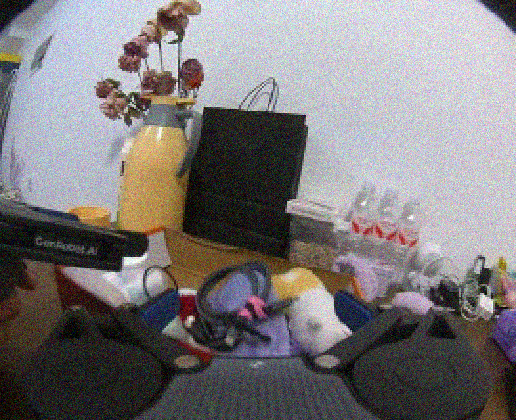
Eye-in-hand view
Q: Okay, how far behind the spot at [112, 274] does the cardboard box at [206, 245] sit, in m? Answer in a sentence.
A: The cardboard box at [206, 245] sits 0.144 m further back.
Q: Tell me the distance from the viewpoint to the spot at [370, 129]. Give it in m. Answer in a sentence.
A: I'd estimate 0.498 m.
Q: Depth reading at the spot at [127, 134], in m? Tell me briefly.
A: Depth: 0.687 m.
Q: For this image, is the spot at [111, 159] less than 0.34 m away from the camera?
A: No
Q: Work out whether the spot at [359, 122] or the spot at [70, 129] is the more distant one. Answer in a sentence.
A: The spot at [70, 129], it's more distant.
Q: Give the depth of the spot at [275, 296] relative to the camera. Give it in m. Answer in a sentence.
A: That's 0.228 m.
